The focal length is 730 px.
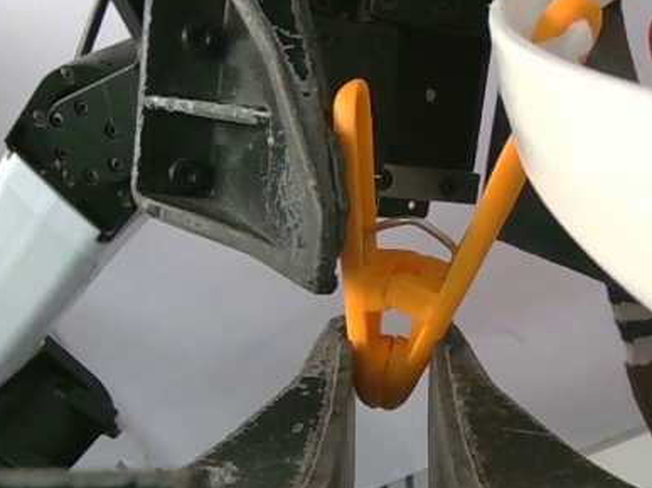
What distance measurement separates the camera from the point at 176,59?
5.93 inches

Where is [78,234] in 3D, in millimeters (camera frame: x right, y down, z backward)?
(-105, -4, -325)

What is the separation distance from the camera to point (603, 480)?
0.072m

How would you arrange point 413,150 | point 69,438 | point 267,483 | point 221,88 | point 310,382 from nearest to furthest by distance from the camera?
1. point 267,483
2. point 310,382
3. point 221,88
4. point 413,150
5. point 69,438

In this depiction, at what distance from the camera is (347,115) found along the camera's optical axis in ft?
0.395

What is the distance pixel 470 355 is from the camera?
0.120 metres

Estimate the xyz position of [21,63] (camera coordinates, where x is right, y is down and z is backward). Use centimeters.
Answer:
(-24.9, -14.9, -62.9)

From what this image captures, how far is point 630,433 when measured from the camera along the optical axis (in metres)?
0.705

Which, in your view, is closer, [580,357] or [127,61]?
[127,61]

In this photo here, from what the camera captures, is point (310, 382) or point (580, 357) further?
point (580, 357)

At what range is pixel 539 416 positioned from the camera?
73.9 centimetres

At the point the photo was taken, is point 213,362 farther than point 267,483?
Yes

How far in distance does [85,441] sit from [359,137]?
40.2 cm

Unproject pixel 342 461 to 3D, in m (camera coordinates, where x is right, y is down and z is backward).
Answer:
(0.002, 0.026, -0.087)

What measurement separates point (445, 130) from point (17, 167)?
0.196 m

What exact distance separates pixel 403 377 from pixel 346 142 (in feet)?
0.133

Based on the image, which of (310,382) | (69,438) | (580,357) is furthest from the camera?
(580,357)

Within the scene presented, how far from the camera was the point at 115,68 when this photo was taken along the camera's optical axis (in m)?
0.273

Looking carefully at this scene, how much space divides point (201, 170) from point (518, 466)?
95 millimetres

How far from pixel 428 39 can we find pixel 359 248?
0.083 metres

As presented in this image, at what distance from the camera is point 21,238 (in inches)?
13.36

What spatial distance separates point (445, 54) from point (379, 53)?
19mm

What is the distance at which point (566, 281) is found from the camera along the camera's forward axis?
682mm
